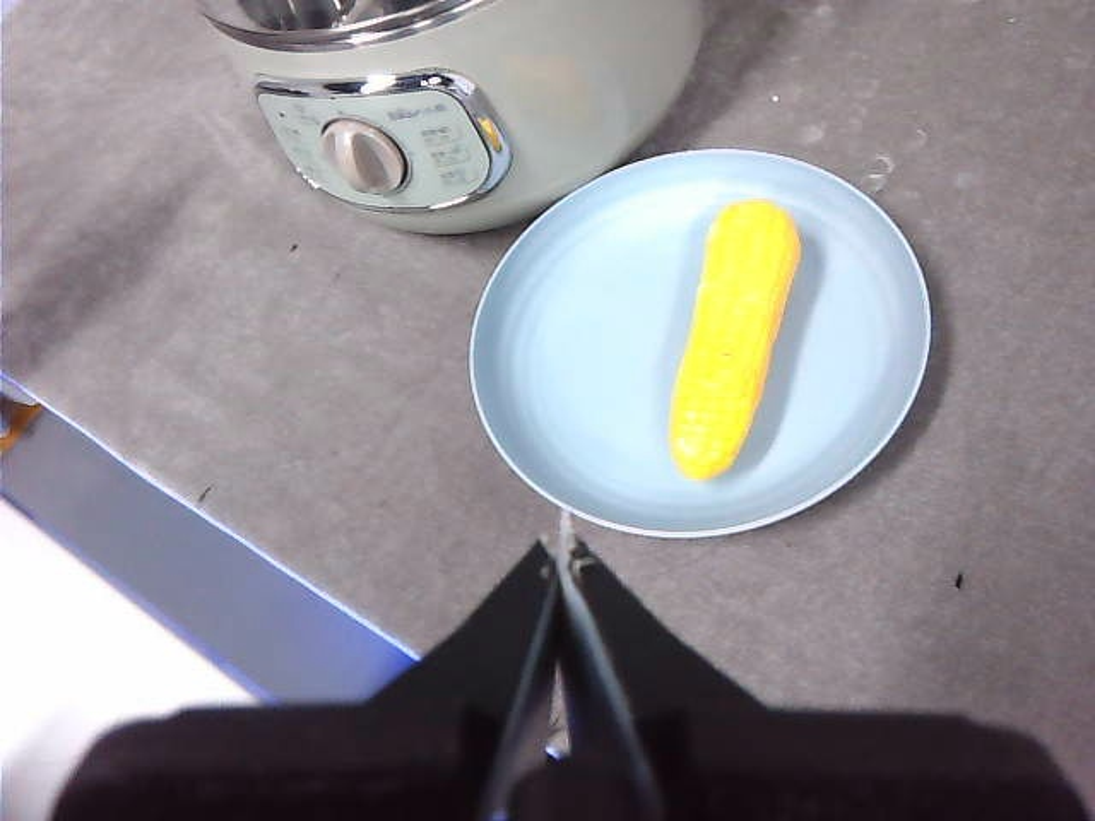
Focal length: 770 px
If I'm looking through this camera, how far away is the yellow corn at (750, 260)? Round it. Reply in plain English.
Approximately 0.33 m.

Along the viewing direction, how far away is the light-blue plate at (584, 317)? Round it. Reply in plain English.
0.38 m.

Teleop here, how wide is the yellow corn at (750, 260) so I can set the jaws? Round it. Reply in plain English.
That'd be about 0.03 m.

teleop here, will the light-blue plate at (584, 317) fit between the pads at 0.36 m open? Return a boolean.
true

